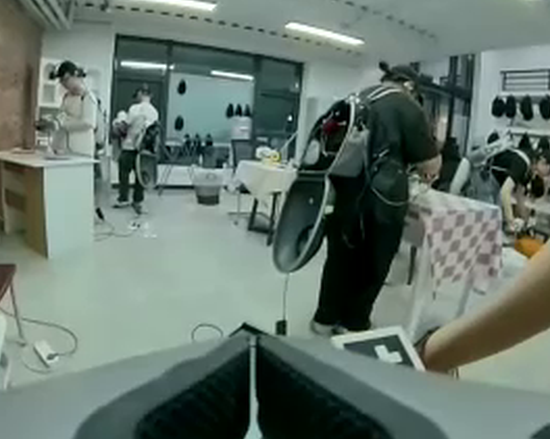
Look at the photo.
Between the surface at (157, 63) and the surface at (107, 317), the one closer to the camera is the surface at (107, 317).
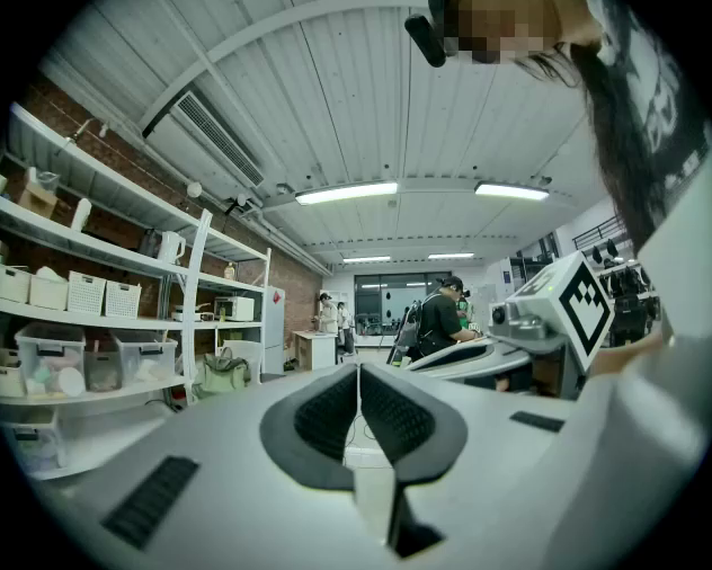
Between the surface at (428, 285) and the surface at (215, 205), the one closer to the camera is the surface at (215, 205).
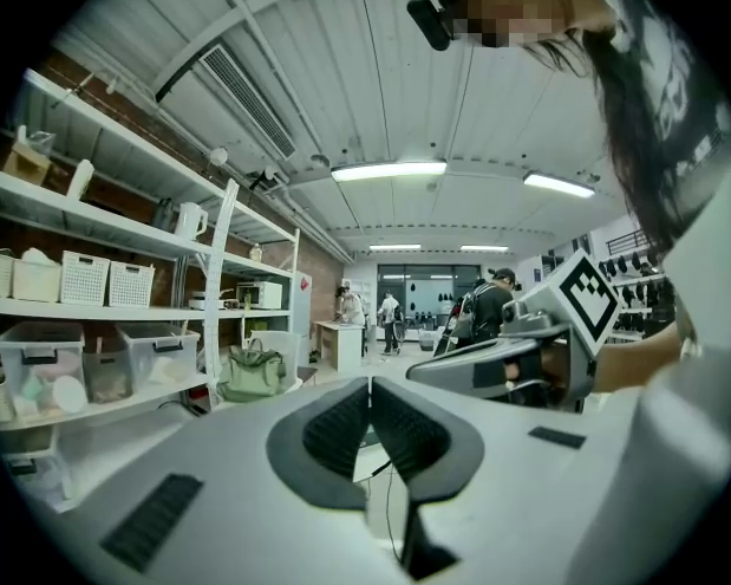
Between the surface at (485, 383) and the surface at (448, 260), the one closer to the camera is the surface at (485, 383).
